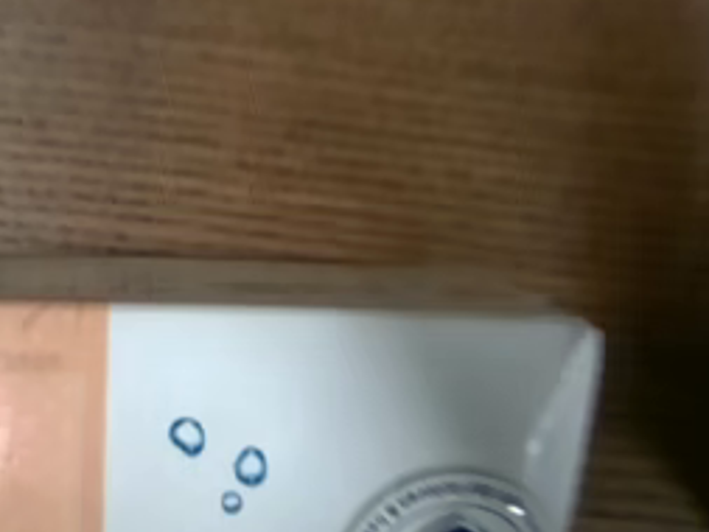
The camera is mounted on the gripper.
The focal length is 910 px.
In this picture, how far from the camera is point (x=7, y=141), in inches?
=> 4.6 in
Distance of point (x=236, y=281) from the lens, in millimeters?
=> 119 mm
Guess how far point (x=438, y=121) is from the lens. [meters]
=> 0.126 m
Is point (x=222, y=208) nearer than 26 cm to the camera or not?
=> Yes
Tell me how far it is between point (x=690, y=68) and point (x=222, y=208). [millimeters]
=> 63 mm
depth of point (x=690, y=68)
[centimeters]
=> 13.1 cm
